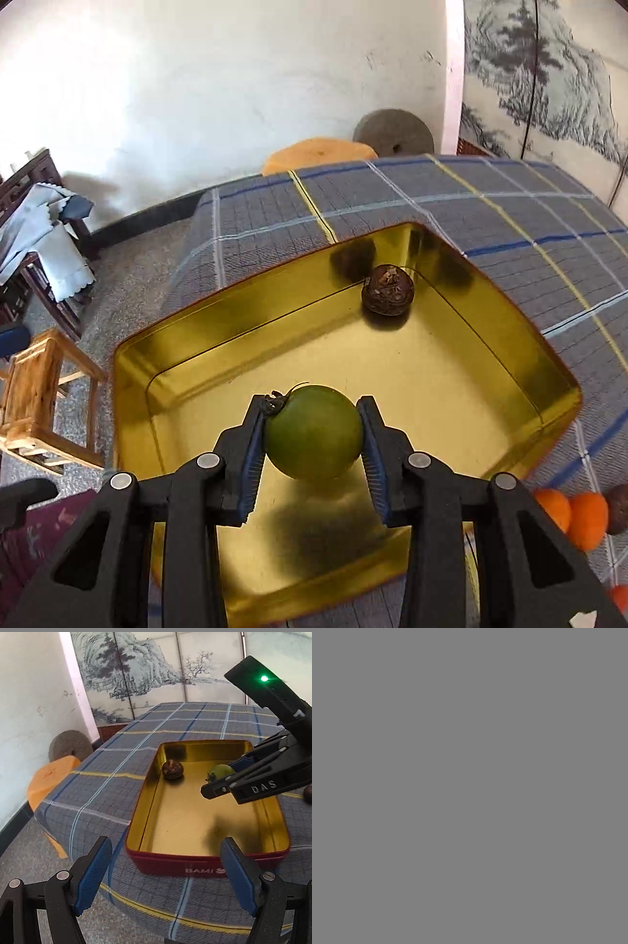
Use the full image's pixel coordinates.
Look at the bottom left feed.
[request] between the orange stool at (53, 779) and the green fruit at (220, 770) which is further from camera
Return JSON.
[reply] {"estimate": "orange stool"}
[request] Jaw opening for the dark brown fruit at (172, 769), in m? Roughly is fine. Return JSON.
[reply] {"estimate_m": 0.04}
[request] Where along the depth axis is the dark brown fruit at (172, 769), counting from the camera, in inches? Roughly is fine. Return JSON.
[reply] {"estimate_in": 12}
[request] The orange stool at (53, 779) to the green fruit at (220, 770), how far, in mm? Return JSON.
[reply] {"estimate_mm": 801}
